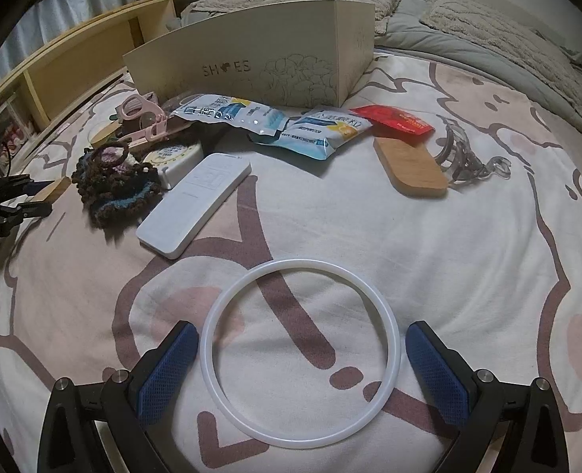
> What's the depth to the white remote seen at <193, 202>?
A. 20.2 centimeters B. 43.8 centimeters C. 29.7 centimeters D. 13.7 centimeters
D
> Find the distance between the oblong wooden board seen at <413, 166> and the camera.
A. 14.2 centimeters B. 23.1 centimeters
A
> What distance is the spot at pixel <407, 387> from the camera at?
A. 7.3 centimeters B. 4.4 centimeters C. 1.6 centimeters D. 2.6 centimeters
A
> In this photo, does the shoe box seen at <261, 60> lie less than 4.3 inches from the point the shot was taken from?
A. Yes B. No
B
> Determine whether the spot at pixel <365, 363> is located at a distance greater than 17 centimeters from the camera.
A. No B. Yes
A
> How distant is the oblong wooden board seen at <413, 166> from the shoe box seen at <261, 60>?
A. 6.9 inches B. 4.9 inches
A
